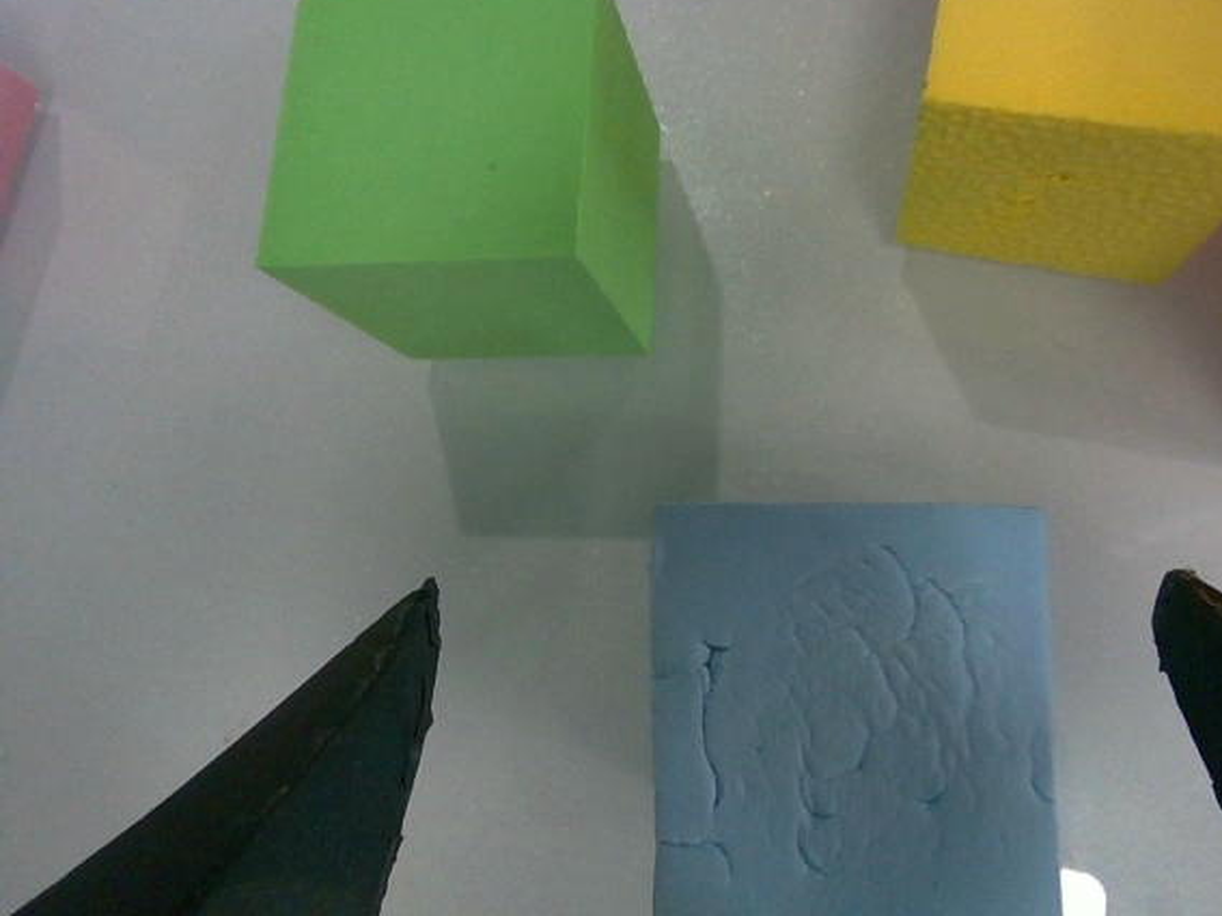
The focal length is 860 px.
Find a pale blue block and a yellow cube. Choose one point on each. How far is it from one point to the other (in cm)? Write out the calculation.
Pale blue block: at (850, 656), depth ≈ 12.5 cm
Yellow cube: at (1117, 63), depth ≈ 14.2 cm
Gap across the image ≈ 10.5 cm
Depth gap = 14.2 - 12.5 = 1.7 cm
Straight-line distance = √(gap across the image² + depth gap²) = √(10.5² + 1.7²) = 10.6 cm
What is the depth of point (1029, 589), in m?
0.124
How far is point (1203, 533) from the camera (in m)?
0.184
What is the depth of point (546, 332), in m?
0.191
